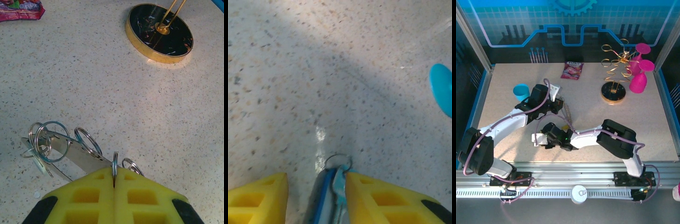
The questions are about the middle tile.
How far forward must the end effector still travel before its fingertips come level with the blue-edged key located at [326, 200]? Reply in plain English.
The axial distance from the jaws to the blue-edged key located at [326, 200] is 0.010 m.
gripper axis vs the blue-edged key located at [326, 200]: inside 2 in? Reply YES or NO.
YES.
